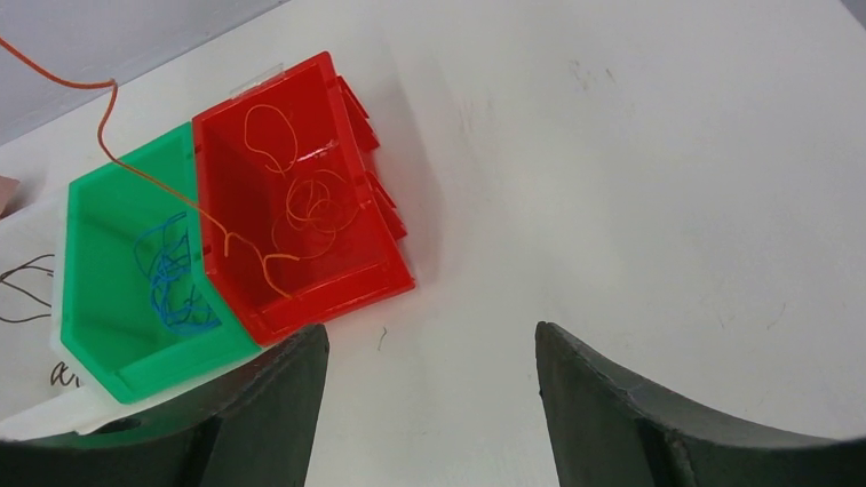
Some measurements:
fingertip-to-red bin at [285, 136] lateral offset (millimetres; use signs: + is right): -121
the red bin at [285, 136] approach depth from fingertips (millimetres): 265
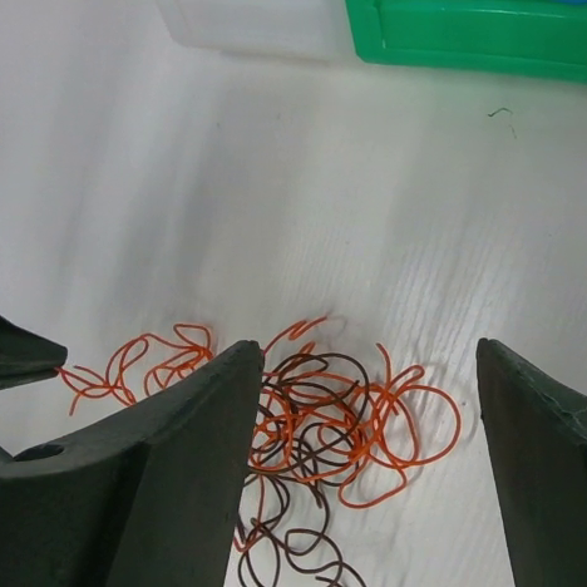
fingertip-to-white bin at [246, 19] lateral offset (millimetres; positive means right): -62
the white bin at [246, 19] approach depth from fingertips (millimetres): 196
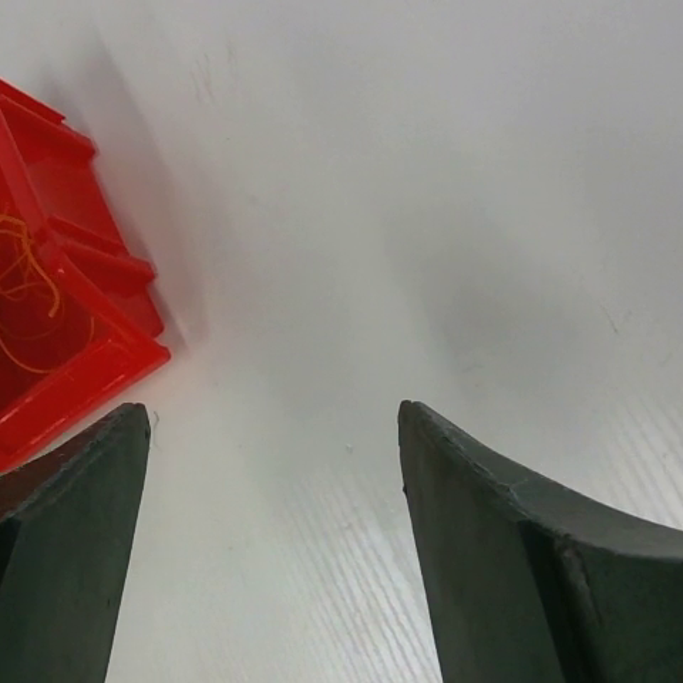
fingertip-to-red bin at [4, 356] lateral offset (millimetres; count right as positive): -157
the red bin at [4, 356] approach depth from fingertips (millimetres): 139
